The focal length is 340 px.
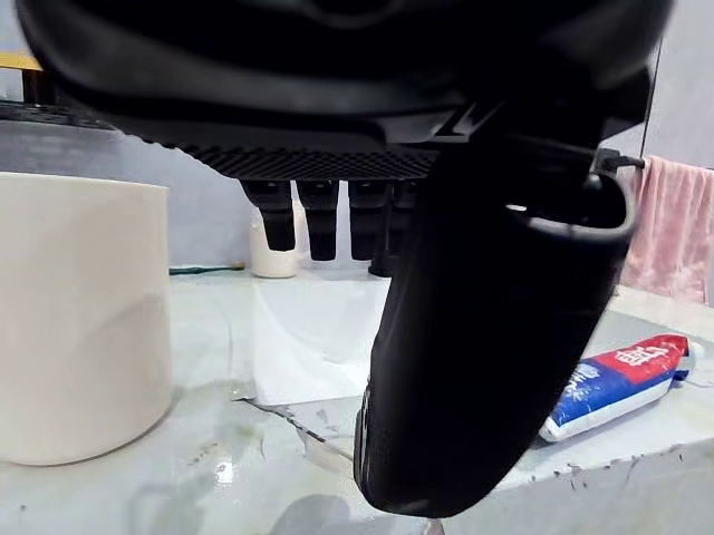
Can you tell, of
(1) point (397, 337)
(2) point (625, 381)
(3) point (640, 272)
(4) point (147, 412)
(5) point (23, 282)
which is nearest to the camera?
(1) point (397, 337)

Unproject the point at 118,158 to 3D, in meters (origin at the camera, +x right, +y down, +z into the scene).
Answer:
(-0.361, -0.172, 0.483)

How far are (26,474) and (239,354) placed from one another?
5.65 inches

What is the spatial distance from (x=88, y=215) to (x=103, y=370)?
0.064m

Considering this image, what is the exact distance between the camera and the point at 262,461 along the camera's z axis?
0.158 m

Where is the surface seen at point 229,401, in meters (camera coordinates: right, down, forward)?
(-0.087, 0.075, 0.206)

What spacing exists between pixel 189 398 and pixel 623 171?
92.8 centimetres

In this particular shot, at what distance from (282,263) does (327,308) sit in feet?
0.322

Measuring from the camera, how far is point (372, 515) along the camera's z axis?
13.2 centimetres

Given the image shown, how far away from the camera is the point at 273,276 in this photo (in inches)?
20.97

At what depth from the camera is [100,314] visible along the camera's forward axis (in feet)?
0.451

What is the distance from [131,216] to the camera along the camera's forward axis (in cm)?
14.7

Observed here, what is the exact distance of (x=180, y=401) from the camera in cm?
20.3

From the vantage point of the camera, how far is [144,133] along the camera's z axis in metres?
0.053

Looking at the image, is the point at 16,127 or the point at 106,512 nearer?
the point at 106,512

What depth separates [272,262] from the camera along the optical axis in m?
0.518

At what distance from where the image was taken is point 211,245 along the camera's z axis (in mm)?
541

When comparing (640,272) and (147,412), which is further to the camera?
(640,272)

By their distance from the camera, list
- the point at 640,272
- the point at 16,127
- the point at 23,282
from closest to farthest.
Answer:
1. the point at 23,282
2. the point at 16,127
3. the point at 640,272

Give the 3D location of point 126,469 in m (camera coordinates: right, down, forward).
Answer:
(-0.107, 0.084, 0.147)

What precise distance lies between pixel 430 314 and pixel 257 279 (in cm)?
53.0

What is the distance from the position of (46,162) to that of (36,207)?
0.484 metres
